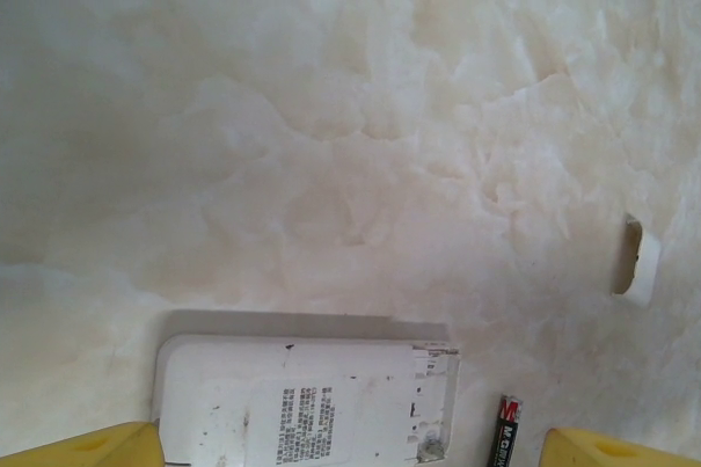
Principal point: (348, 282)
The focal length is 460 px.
In cm, how far is the remote control from the fingertips along x, y and z, given camera axes x right, y down, z forward? Positive values mean it lies in that axis's positive direction from the fingertips. (-1.7, 1.4, 6.0)
Relative to the gripper's fingertips, what are the x, y and z of the black battery? Camera axes x right, y down, z forward; units cm. (8.1, 4.5, 14.1)
